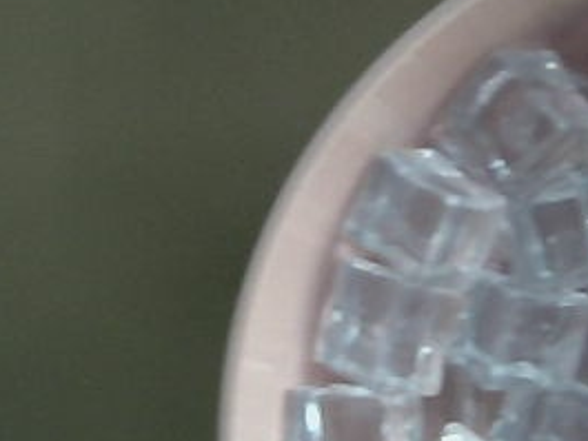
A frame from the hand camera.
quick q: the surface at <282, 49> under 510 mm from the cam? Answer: yes
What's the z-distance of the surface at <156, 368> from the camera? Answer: 295 mm
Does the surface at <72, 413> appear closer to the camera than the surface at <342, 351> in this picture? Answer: no
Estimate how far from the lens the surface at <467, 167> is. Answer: 213 mm
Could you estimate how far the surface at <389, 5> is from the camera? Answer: 282 mm
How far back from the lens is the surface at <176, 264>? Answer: 294 mm
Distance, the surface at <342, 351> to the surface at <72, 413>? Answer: 116 mm
